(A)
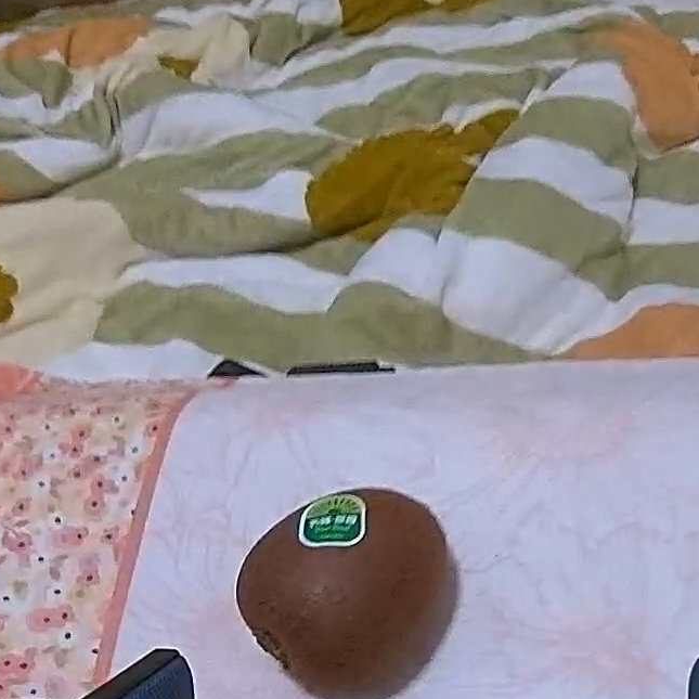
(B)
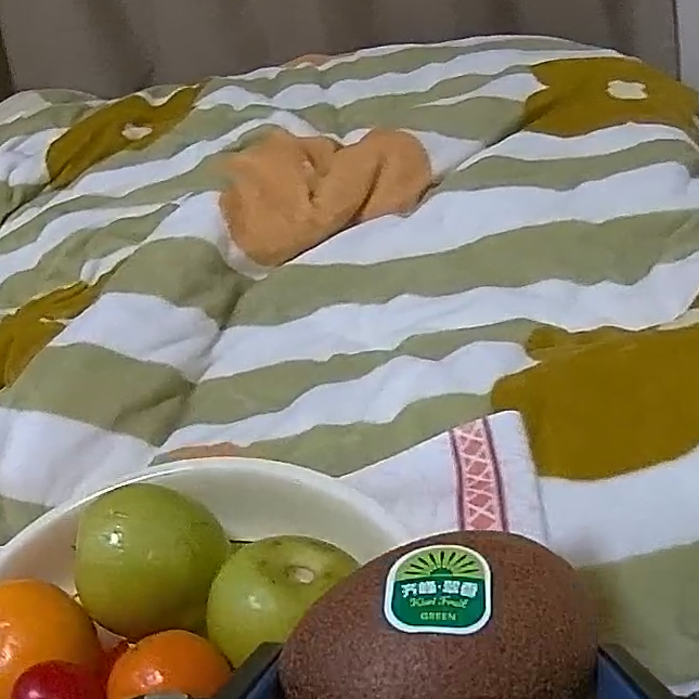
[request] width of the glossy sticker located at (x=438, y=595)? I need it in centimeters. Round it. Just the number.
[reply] 2
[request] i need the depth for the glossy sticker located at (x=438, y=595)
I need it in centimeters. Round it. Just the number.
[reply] 13
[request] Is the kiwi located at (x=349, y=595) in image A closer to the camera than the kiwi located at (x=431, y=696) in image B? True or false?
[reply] false
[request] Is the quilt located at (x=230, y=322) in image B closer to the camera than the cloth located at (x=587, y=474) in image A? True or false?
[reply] false
